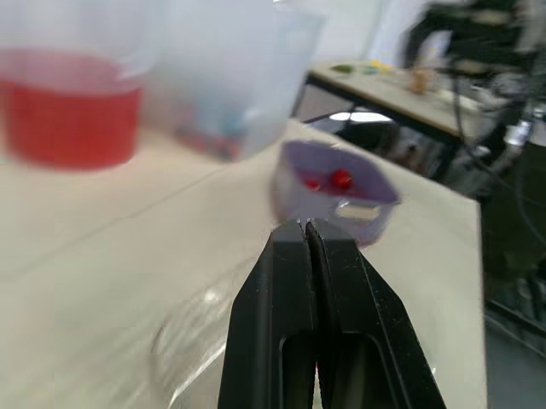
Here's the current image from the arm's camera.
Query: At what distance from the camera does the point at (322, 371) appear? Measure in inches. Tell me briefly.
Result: The range from the camera to the point at (322, 371) is 2.5 in.
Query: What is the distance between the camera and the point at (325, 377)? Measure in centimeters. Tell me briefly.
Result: The distance from the camera to the point at (325, 377) is 6.2 cm.
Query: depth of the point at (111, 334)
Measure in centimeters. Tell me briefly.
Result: The point at (111, 334) lies at roughly 24.9 cm from the camera.
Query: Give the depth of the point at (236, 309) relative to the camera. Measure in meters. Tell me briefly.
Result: Looking through the camera, the point at (236, 309) is about 0.063 m away.
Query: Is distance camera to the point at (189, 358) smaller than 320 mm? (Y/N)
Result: Y
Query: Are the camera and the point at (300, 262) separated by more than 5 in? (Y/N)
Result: N
